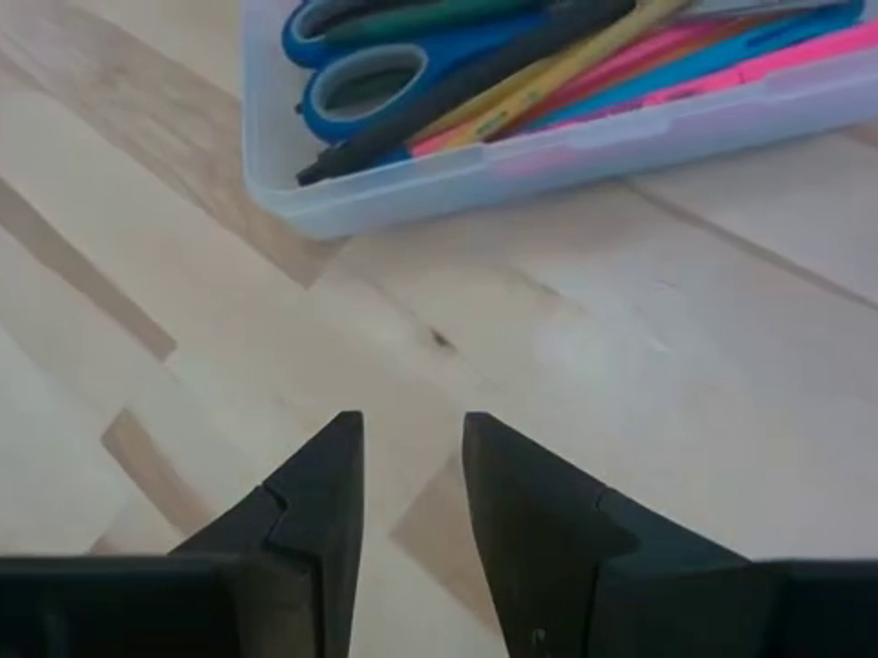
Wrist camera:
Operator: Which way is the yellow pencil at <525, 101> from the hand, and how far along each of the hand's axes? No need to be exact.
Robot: Right: 4 cm; up: 6 cm; forward: 10 cm
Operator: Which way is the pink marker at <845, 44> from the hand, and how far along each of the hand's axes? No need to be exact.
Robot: Right: 13 cm; up: 7 cm; forward: 9 cm
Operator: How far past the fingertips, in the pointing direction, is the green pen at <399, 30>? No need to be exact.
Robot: 13 cm
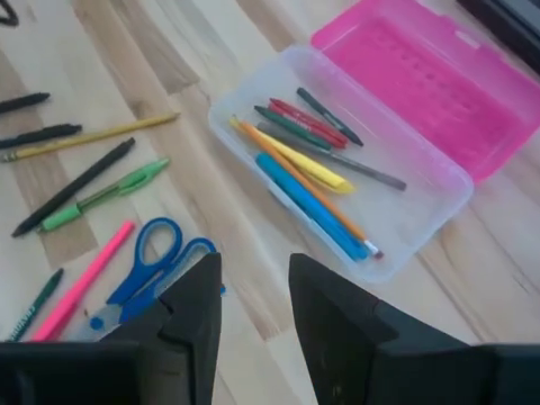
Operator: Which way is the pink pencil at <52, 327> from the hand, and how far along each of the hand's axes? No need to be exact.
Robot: Left: 15 cm; down: 15 cm; forward: 15 cm
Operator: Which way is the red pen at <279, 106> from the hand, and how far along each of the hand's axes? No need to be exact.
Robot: Right: 5 cm; up: 2 cm; forward: 29 cm
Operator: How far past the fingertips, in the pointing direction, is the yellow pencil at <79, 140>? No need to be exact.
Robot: 27 cm
